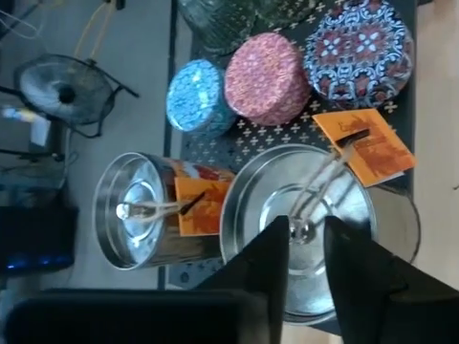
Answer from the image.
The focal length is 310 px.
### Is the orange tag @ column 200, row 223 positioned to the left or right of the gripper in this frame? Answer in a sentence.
To bring the tool in line with the orange tag @ column 200, row 223, nudge it left.

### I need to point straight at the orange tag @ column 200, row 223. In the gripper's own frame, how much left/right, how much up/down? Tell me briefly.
Go 0.059 metres left and 0.041 metres down.

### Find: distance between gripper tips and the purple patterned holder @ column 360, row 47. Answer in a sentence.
Measured from the fingertips, the purple patterned holder @ column 360, row 47 is 0.117 metres away.

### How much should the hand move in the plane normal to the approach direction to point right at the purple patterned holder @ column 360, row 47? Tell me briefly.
It's 0.037 metres right and 0.064 metres up.

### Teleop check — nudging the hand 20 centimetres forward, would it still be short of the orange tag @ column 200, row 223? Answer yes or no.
no

